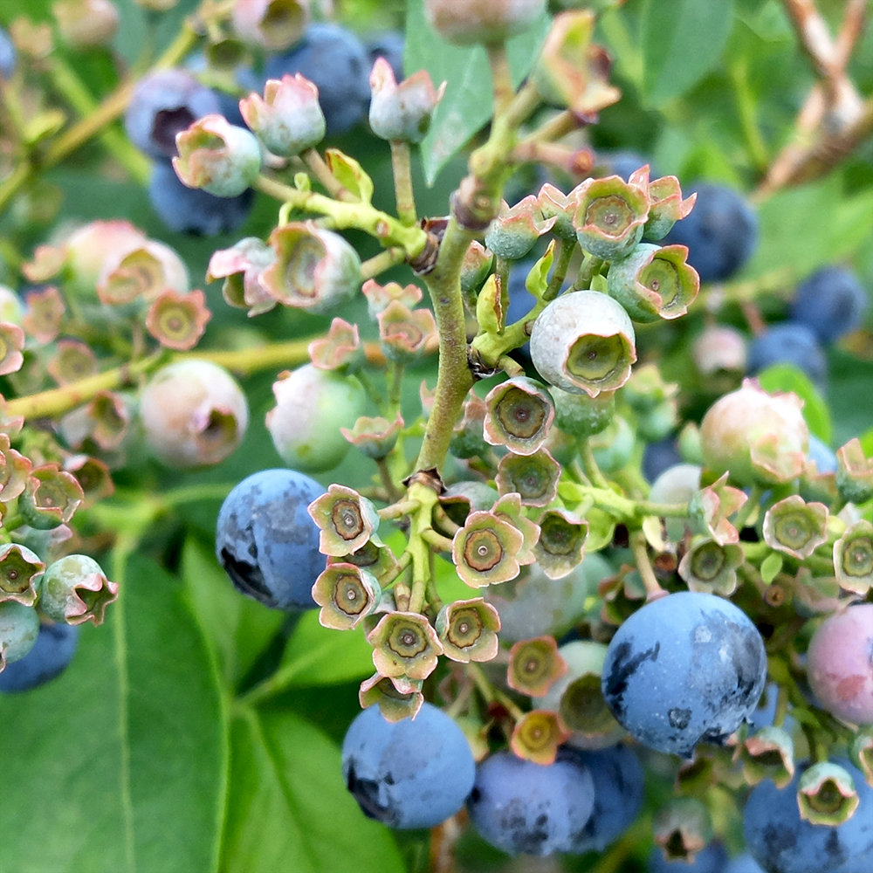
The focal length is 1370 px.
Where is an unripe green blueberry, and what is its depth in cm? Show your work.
Pixel: (193, 414)
Edges: (169, 465), (216, 364)
Size in pixels = sqrt((216 - 169)^2 + (465 - 364)^2) = 111 px
Physical size ≈ 1.2 cm
Depth = focal length * physical size / size in pixels = 1370 * 1.2 / 111 = 14.8 cm
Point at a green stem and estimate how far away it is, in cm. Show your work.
Pixel: (449, 347)
Edges: (438, 467), (454, 219)
Size in pixels = sqrt((454 - 438)^2 + (467 - 219)^2) = 249 px
Physical size ≈ 2.0 cm
Depth = focal length * physical size / size in pixels = 1370 * 2.0 / 249 = 11.0 cm
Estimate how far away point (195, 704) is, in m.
0.153
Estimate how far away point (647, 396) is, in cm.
14.8
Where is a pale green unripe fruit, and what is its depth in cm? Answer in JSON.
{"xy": [314, 417], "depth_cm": 12.9}
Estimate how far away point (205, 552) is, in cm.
17.2
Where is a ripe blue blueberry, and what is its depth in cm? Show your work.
Pixel: (684, 671)
Edges: (620, 722), (749, 621)
Size in pixels = sqrt((749 - 620)^2 + (722 - 621)^2) = 164 px
Physical size ≈ 1.4 cm
Depth = focal length * physical size / size in pixels = 1370 * 1.4 / 164 = 11.7 cm
